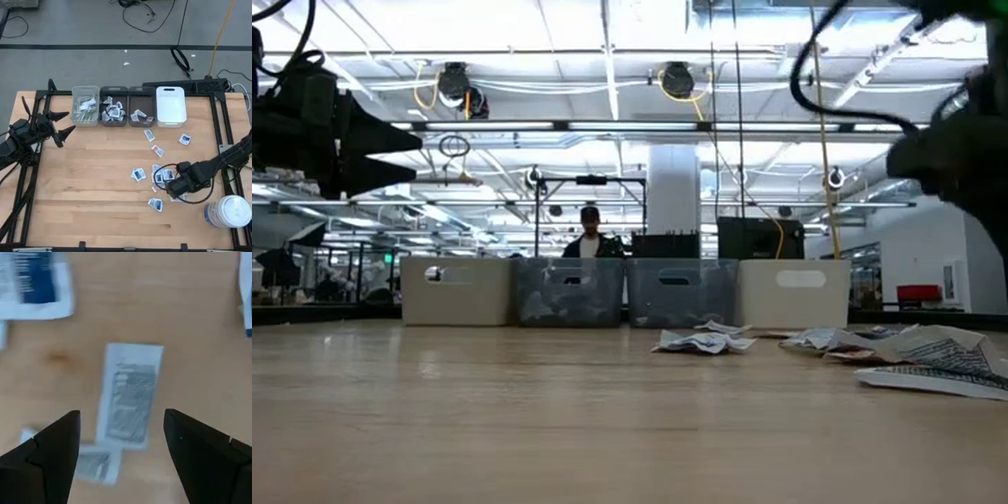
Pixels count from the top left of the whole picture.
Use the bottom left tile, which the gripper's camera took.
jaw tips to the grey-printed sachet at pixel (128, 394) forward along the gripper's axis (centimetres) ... 1.7
